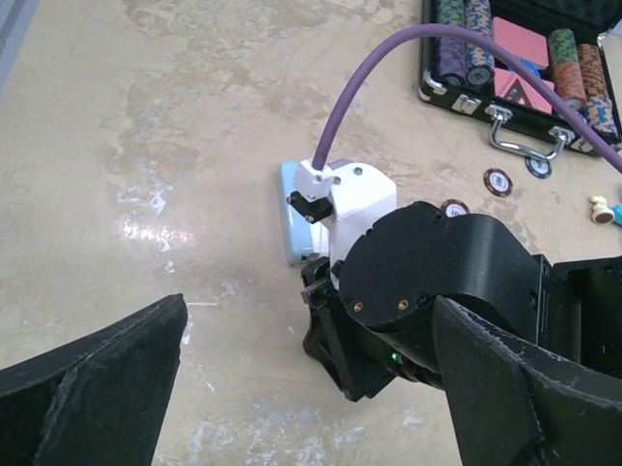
Using depth, how far is point (102,316) from point (158,154) (cm)?
=> 16 centimeters
Using depth, how far is point (524,347) from point (42,48) (cm)?
=> 51 centimeters
Using depth, how far is point (563,267) from point (346,44) (cm)?
=> 44 centimeters
